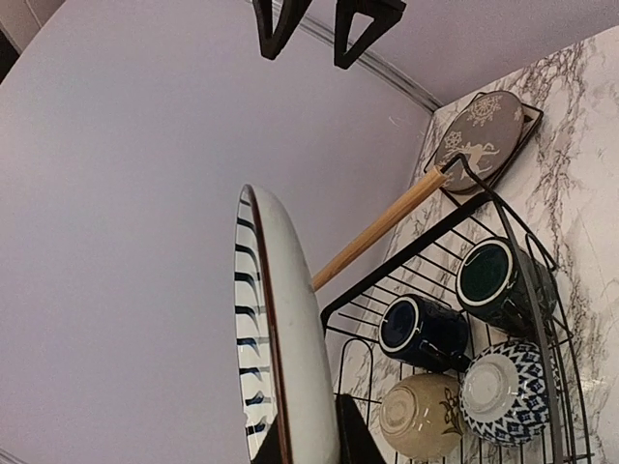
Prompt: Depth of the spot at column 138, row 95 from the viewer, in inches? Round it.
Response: The depth is 21 in.

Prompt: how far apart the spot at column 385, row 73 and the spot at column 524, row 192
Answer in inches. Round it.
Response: Estimated: 19 in.

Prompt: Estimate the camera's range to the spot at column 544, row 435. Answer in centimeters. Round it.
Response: 23 cm, roughly.

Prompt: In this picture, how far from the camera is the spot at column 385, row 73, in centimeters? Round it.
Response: 72 cm.

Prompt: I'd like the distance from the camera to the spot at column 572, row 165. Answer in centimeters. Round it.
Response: Approximately 33 cm.

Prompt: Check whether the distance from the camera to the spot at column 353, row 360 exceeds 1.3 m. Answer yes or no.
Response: no

